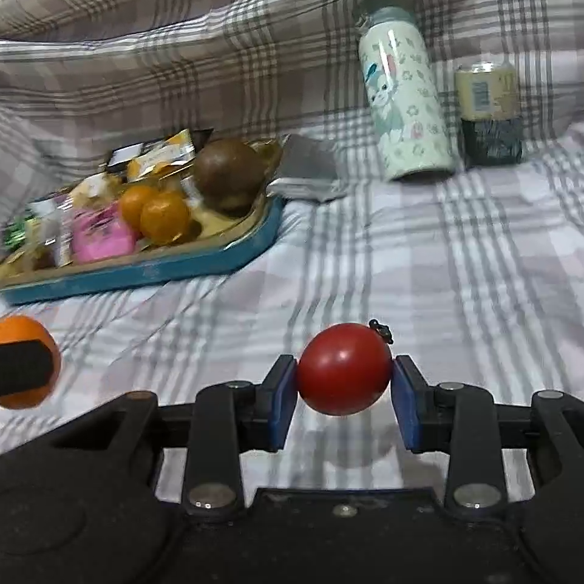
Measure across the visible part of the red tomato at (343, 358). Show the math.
True span ≈ 2.9 cm
Opposite edges: (340, 323), (350, 414)
Apparent span = √((350 − 340)² + (414 − 323)²) = 92 px
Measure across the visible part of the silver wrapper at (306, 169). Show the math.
True span ≈ 6.0 cm
Opposite edges: (280, 163), (345, 178)
Apparent span = √((345 − 280)² + (178 − 163)²) = 67 px
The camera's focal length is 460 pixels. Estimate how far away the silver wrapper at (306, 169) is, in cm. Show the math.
Distance from the camera = focal length × true span / apparent span = 460 × 6.0 / 67 = 41.2 cm
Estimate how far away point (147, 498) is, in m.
0.052
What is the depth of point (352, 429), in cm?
20.5
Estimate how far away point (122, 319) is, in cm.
30.1
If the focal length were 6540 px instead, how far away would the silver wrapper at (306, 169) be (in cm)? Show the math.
Distance from the camera = focal length × true span / apparent span = 6540 × 6.0 / 67 = 585.7 cm
